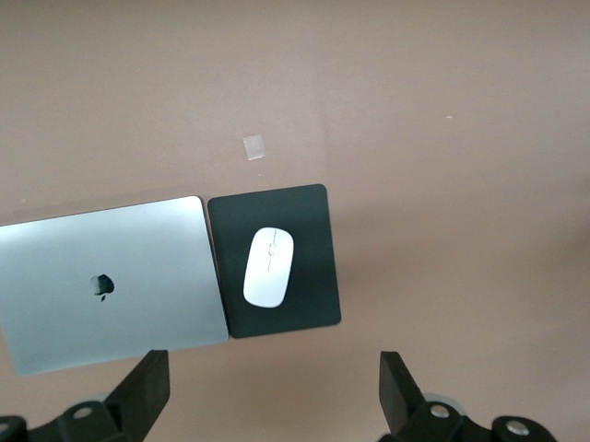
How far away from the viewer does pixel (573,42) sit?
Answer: 0.470 metres
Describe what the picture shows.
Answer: A closed silver laptop lies beside a white mouse on a dark mouse pad, on a plain tan surface with a small pale square on it, with two black gripper fingers at the bottom edge.
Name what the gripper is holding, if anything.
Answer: Nothing
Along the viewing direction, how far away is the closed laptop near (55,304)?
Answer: 0.486 metres
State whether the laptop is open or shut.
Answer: The laptop is shut.
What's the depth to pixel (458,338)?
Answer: 0.536 metres
